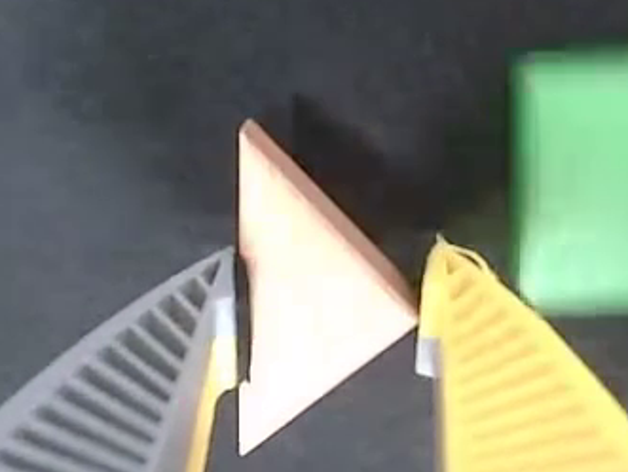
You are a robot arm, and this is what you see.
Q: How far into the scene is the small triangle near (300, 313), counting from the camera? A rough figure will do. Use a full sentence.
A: The small triangle near (300, 313) has a depth from the camera of 0.12 m.
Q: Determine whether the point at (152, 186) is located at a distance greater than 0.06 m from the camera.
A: yes
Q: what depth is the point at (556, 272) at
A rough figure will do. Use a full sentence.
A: The distance between the lens and the point at (556, 272) is 0.11 m.
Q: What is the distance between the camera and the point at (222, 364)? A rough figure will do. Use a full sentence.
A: The camera's distance to the point at (222, 364) comes out to 0.11 m.
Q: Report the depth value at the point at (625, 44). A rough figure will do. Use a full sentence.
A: The camera's distance to the point at (625, 44) comes out to 0.11 m.
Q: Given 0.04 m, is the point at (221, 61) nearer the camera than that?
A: no
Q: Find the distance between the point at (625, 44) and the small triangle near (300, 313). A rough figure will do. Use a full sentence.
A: Going straight from the point at (625, 44) to the small triangle near (300, 313) covers 0.05 m.
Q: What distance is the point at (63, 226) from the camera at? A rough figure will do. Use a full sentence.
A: In this image, the depth of the point at (63, 226) is roughly 0.12 m.
